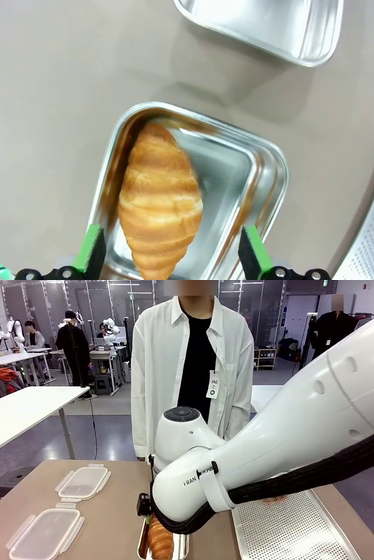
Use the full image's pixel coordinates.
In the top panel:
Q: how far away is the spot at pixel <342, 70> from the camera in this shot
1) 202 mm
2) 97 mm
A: 1)
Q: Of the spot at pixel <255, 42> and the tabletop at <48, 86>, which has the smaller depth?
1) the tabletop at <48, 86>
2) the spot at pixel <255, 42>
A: 2)
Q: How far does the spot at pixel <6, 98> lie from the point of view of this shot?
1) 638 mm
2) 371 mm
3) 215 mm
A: 3)
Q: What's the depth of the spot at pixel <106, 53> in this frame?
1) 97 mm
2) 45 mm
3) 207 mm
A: 3)
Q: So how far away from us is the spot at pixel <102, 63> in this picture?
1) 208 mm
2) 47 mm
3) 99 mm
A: 1)
